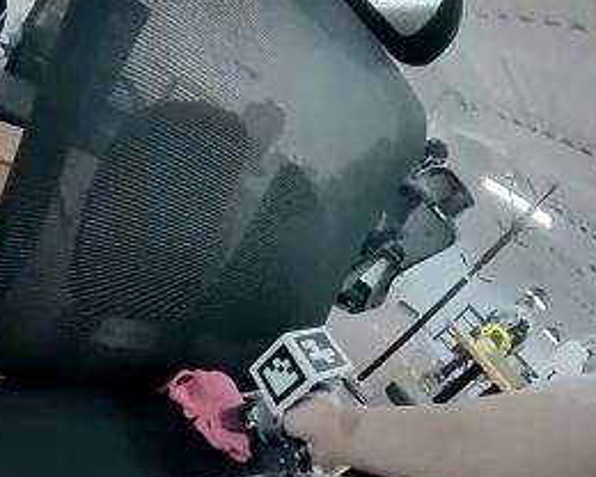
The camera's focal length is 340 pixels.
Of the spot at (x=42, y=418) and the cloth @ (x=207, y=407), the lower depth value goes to the spot at (x=42, y=418).
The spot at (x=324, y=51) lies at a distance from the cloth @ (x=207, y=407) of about 0.429 m.
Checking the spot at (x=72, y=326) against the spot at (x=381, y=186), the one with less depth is the spot at (x=72, y=326).
